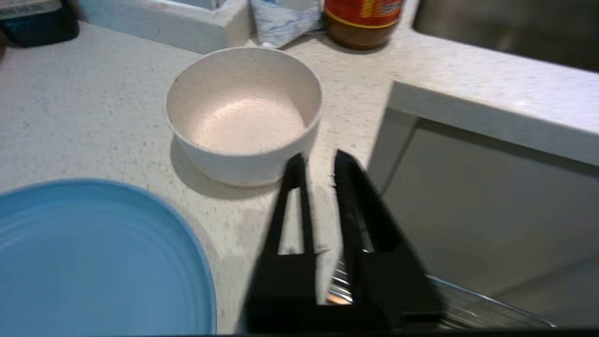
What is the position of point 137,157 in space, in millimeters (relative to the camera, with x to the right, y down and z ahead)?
(-146, -14, 272)

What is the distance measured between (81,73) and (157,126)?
14.2 cm

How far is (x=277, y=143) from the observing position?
0.275 meters

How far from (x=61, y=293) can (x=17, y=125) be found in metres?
0.198

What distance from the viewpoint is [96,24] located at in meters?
0.408

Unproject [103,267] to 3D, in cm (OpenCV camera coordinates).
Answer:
(-13.6, 6.6, 20.9)

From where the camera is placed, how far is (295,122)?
0.291m

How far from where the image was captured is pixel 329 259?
0.215 metres

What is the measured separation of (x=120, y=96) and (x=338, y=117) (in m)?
0.232

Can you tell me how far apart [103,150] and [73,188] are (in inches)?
2.43

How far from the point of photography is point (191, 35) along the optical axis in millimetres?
359

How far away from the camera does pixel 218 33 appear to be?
1.123ft

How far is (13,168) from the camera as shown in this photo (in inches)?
10.37

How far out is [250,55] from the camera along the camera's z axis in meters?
0.280

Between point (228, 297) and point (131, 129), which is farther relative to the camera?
point (131, 129)

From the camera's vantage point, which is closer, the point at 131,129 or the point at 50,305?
the point at 50,305
